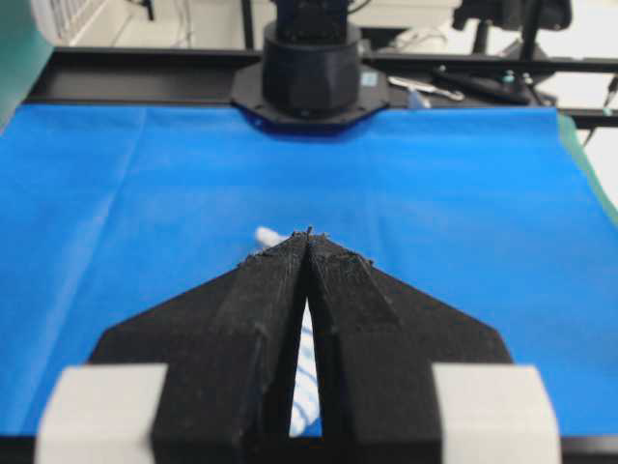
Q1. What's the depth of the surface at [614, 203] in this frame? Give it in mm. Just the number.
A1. 652

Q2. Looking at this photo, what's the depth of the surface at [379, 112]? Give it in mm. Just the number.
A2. 794

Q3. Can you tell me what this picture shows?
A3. A black gripper with pale pads reaches over a blue-covered table, partly hiding a long whitish object, with a dark round machine base at the far edge.

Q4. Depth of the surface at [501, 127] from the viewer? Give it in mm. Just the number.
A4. 776

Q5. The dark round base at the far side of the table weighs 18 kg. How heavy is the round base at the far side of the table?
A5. It weighs 18 kg.

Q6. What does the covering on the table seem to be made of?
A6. It seems to be made of fabric.

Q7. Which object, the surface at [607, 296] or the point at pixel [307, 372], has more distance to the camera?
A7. surface at [607, 296]

